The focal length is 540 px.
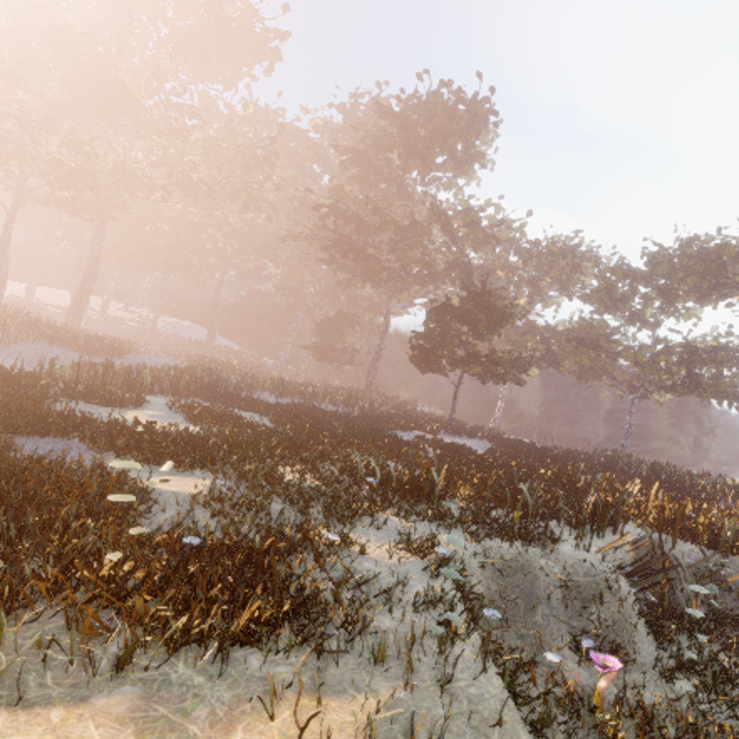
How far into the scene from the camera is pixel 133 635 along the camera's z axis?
15.2 feet

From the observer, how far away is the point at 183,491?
30.9 ft

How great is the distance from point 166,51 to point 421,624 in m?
50.9

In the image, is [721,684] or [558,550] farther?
[558,550]

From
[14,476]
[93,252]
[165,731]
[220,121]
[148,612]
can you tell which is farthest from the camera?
[220,121]

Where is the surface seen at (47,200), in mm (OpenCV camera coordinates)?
(-25471, -13463, 42402)

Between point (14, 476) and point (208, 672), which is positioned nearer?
point (208, 672)

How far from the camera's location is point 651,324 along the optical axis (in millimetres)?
42611

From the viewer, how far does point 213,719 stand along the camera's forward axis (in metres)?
3.98

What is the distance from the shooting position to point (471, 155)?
43490mm

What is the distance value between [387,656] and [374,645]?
19cm

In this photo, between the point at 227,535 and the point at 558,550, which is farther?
the point at 558,550

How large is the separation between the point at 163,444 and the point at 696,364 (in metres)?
38.0

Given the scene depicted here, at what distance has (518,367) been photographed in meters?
30.6

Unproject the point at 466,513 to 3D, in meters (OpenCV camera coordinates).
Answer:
(2.18, 3.21, 12.11)

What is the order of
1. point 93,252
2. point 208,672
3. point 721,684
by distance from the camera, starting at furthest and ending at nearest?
point 93,252, point 721,684, point 208,672

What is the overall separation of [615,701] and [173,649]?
562 centimetres

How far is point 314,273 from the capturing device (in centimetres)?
6406

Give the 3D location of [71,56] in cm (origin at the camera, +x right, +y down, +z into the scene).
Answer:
(-2033, -2141, 3615)

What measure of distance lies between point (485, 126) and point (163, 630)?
1772 inches

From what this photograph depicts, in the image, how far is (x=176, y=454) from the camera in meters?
11.4

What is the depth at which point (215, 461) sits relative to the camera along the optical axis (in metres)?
11.5

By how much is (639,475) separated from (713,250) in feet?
69.8
